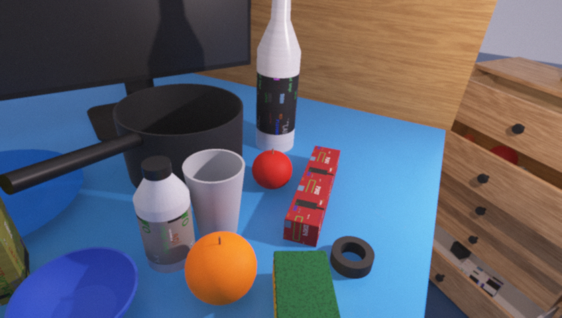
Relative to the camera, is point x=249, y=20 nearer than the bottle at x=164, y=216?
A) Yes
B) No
B)

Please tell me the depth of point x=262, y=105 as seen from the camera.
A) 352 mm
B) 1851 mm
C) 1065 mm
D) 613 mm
D)

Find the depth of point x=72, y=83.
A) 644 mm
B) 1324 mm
A)

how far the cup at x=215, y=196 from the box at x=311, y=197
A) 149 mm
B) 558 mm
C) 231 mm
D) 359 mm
A)

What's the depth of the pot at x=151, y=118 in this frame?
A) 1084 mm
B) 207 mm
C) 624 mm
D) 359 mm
C)

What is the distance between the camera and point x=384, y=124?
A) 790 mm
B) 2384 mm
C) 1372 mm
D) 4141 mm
A)

